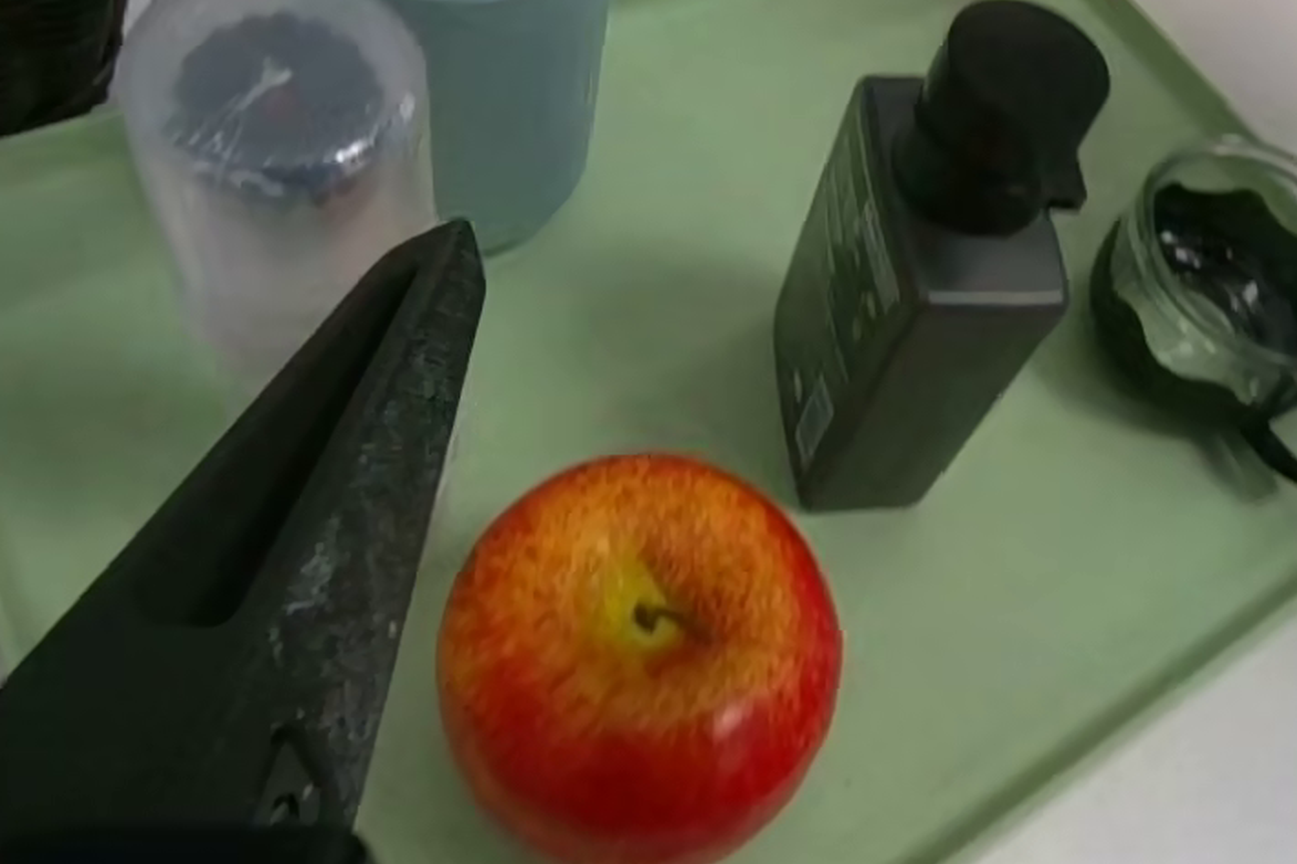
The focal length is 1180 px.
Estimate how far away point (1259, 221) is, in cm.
36.1
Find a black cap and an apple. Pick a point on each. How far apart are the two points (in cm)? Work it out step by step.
Black cap: pixel (1016, 90), depth ≈ 21.4 cm
Apple: pixel (643, 634), depth ≈ 21.4 cm
Difference across the image ≈ 12.0 cm
Depth difference = 21.4 - 21.4 = 0.0 cm
Total distance = √(difference across the image² + depth difference²) = √(12.0² + 0.0²) = 12.0 cm
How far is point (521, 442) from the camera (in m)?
0.300
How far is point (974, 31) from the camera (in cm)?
21.9
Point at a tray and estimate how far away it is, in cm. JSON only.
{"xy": [1040, 598], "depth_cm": 30.8}
